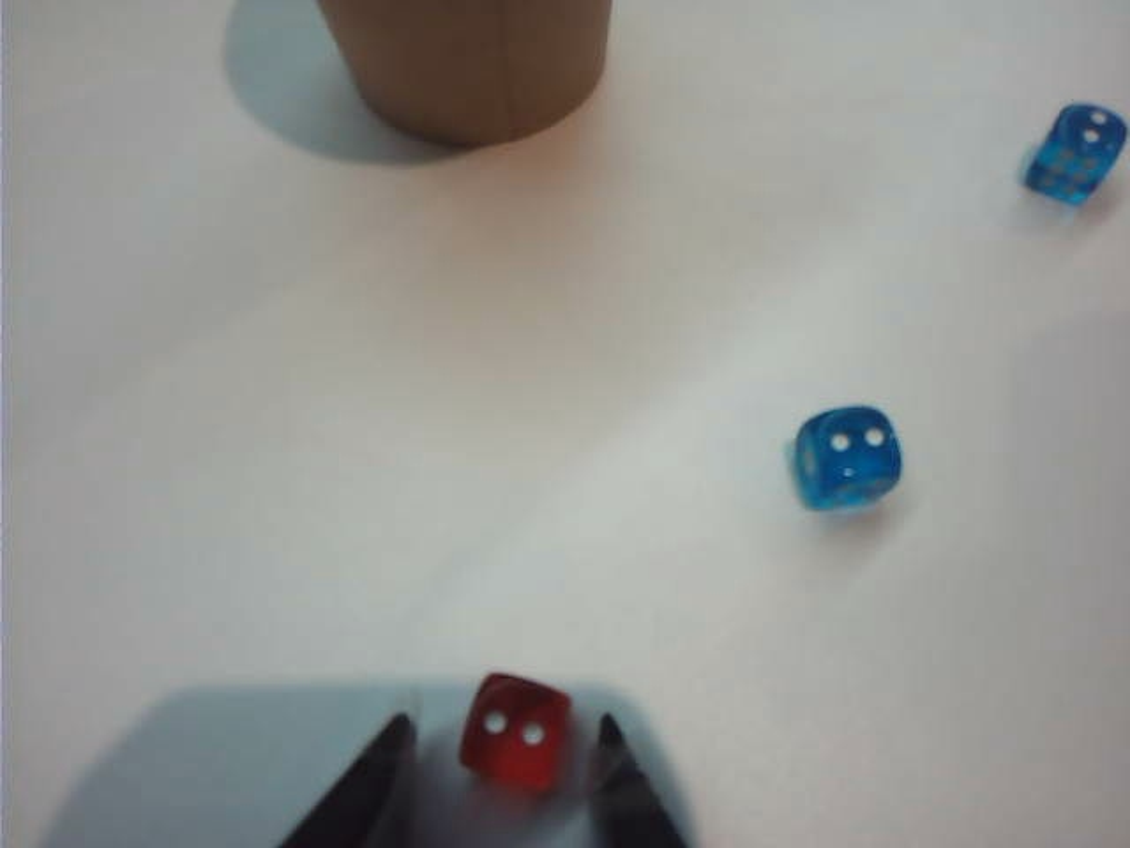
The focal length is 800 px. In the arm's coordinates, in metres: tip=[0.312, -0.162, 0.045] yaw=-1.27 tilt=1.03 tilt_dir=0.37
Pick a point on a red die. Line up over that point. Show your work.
Red die: at (518, 730)
Where the gripper would land: (503, 748)
Gap right in the image ≈ 0.001 m
Gap up in the image ≈ 0.003 m
Image right, in the arm's axes = (cos(yaw), sin(yaw)) = (cos(-1.27), sin(-1.27)) = (0.296, -0.955)
Image up, in the arm's axes = (-sin(yaw), cos(yaw)) = (0.955, 0.296)
Move = gap right · image right + gap up · image up = 0.001 · (0.296, -0.955) + 0.003 · (0.955, 0.296) = (0.003, 0.000) m
New position = tip + move = (0.312, -0.162) + (0.003, 0.000) = (0.315, -0.162) m
Length of the move = √(0.003² + 0.000²) = 0.003 m
Already lined up (within 0.02 m)? 0.003 < 0.02, so yes
